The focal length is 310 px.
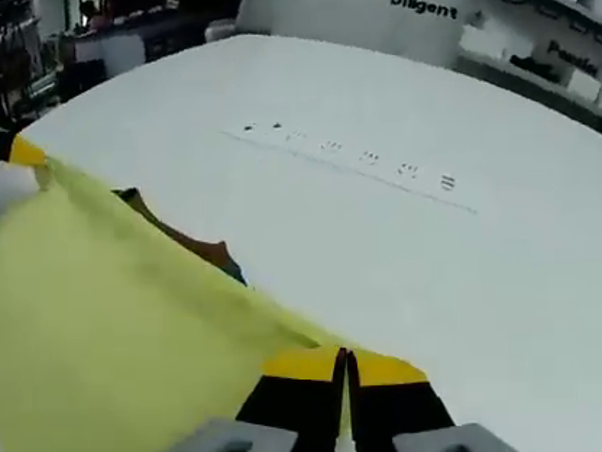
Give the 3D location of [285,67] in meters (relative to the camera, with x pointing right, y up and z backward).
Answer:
(-0.037, 0.311, -0.547)

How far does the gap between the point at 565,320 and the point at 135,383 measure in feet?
0.930

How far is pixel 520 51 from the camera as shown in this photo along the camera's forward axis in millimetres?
1336

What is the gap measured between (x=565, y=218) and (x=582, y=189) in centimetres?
12.1

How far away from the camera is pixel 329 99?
1.378ft

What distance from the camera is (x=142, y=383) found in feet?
0.426

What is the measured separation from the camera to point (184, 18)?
1.686m

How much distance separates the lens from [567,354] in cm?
13.7

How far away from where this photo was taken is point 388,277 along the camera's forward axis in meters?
0.195

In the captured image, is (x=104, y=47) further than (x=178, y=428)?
Yes

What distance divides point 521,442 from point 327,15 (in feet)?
8.543

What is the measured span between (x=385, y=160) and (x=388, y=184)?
45mm

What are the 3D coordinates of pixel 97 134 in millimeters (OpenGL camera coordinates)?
(-288, 120, -343)

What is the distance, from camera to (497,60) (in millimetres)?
1277

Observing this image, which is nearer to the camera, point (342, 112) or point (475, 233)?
point (475, 233)

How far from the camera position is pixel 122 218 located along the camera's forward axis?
0.210m

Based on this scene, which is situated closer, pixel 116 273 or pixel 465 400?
pixel 465 400
